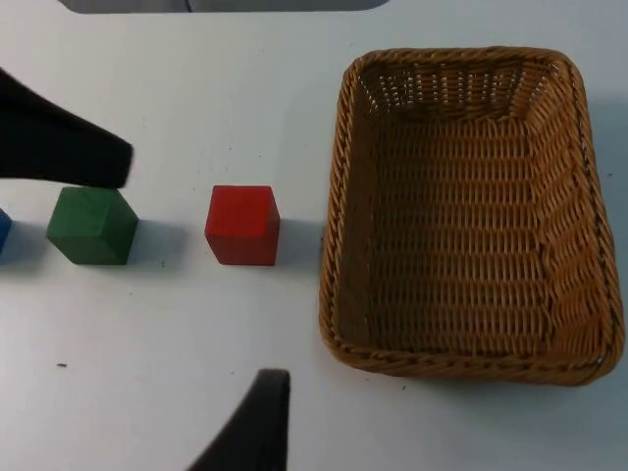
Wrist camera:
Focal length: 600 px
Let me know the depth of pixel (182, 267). Looks like 52 centimeters.
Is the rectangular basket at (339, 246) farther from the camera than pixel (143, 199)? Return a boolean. false
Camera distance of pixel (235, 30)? 67 centimeters.
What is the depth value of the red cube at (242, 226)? Close to 47 centimeters.
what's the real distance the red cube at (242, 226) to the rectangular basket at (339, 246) Approximately 8 centimeters.
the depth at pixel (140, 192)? 57 centimeters.
